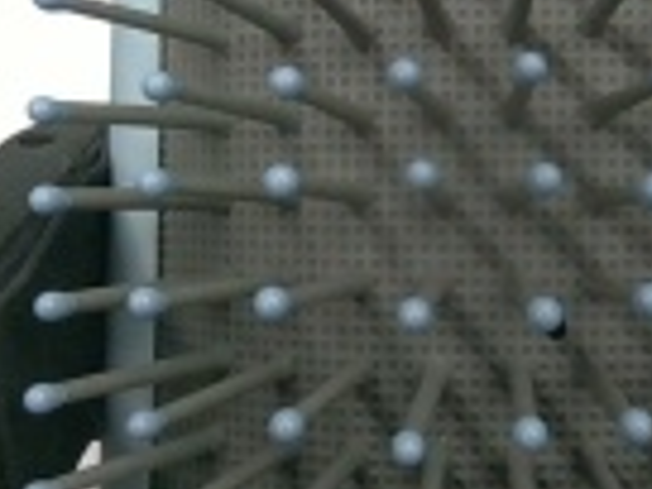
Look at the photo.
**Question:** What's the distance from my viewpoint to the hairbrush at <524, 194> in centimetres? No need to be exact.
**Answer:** about 8cm

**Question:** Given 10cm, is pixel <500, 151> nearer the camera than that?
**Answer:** yes

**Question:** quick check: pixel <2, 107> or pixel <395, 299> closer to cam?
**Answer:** pixel <395, 299>

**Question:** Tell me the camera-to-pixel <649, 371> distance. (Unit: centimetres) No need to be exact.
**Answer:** about 8cm

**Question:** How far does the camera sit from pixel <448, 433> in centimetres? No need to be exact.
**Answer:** about 8cm

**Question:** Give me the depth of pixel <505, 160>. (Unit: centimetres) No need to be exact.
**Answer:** about 8cm

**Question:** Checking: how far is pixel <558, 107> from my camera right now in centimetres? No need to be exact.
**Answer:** about 8cm

